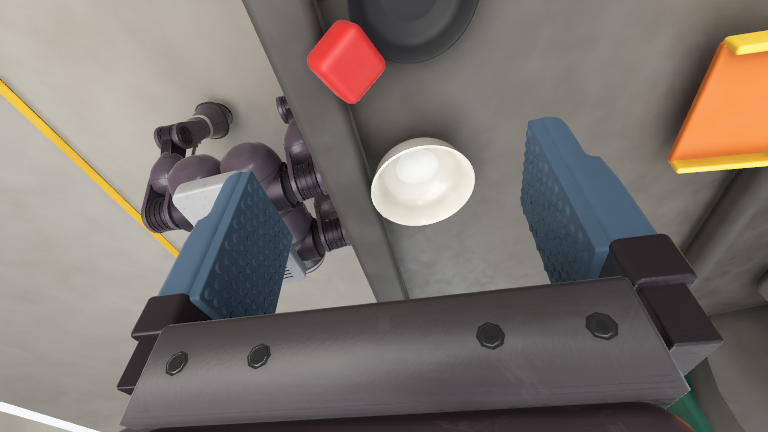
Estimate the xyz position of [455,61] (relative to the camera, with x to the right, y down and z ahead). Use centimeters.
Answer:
(6.6, -14.2, 32.0)

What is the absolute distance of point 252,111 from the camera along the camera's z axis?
131.1 centimetres

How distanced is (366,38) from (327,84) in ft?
0.144

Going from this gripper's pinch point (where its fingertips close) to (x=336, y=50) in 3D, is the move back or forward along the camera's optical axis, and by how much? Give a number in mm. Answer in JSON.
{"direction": "forward", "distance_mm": 115}

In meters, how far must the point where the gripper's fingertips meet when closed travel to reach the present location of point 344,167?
0.232

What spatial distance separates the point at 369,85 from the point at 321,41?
47 mm

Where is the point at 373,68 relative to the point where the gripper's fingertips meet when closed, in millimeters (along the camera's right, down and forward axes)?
(-11, -102, 135)

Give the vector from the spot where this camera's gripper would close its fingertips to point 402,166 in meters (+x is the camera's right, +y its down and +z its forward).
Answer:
(0.018, -0.045, 0.260)

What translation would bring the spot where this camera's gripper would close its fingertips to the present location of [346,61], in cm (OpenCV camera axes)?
(-3.0, -10.1, 12.0)

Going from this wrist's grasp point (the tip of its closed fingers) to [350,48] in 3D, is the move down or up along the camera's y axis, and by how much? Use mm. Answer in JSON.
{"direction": "up", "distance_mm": 108}

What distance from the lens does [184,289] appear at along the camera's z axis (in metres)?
0.091

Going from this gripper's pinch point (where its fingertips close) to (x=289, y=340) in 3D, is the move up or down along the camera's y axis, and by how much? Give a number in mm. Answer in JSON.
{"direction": "down", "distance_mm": 35}

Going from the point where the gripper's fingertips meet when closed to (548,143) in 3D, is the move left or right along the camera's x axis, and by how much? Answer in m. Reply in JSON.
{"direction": "right", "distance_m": 0.044}

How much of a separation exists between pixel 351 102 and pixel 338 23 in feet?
0.182

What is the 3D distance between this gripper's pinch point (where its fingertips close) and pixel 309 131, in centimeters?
21.5

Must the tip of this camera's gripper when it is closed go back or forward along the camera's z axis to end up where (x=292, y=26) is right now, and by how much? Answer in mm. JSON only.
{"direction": "forward", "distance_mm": 129}

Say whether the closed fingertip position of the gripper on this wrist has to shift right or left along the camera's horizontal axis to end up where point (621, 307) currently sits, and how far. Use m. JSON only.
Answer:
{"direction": "right", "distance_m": 0.037}

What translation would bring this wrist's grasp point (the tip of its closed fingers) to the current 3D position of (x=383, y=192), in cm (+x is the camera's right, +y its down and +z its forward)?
(-0.4, -1.6, 26.5)

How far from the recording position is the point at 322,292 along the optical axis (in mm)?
2203

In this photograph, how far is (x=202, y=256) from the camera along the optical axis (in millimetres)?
98
